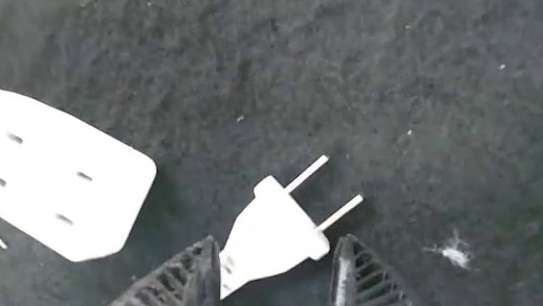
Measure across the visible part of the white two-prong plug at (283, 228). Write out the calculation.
Actual size ≈ 2.3 cm
Endpoints: (263, 179), (298, 264)
Size in pixels = sqrt((298 - 263)^2 + (264 - 179)^2) = 92 px
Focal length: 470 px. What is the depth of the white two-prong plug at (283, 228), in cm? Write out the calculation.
Distance from the camera = focal length * actual size / size in pixels = 470 * 2.3 / 92 = 11.8 cm
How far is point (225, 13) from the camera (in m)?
0.119
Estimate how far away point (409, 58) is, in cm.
11.3
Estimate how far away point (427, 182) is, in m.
0.117
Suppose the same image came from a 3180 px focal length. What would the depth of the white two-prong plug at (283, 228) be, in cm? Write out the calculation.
Distance from the camera = focal length * actual size / size in pixels = 3180 * 2.3 / 92 = 79.5 cm
